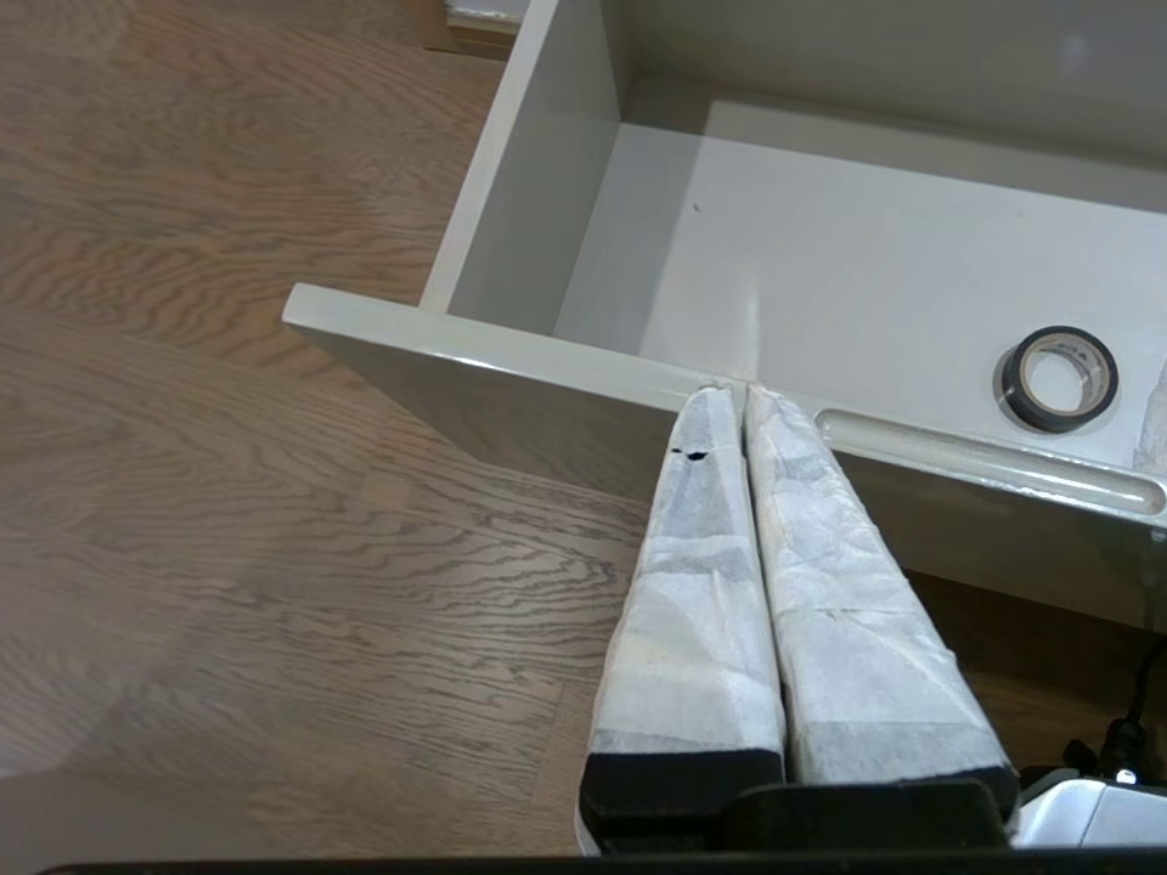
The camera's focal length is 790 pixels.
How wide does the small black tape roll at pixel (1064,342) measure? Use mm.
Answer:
Around 70 mm across.
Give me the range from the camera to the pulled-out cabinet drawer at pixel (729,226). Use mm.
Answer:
Looks like 551 mm.
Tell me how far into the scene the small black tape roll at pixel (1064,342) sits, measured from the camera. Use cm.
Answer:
49.3 cm or so.
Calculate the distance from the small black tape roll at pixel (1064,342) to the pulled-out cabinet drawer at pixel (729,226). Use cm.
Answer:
The distance is about 23.1 cm.
